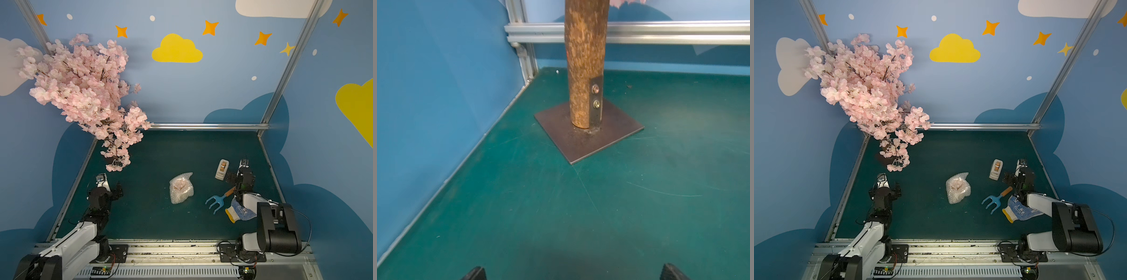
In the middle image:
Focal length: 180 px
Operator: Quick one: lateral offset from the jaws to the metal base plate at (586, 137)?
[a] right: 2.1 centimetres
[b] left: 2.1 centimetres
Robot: [a] right: 2.1 centimetres
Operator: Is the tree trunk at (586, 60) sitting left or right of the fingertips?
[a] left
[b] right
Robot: [b] right
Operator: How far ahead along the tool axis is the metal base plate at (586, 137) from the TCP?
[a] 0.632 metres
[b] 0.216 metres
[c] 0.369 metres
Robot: [b] 0.216 metres
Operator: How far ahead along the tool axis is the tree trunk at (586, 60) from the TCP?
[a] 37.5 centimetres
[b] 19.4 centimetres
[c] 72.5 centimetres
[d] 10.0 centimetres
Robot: [b] 19.4 centimetres
